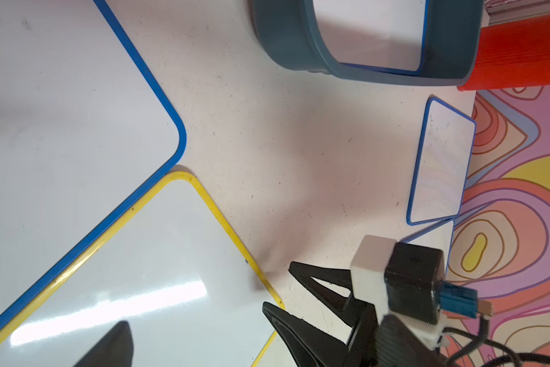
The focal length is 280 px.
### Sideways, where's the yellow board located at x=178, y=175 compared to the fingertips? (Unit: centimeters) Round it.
left by 5 cm

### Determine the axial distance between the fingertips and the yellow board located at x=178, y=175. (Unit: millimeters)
124 mm

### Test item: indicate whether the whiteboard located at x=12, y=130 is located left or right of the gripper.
left

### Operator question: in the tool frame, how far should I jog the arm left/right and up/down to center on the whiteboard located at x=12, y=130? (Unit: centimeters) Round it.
left by 12 cm, up by 4 cm

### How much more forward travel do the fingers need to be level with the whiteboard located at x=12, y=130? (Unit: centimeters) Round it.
8 cm

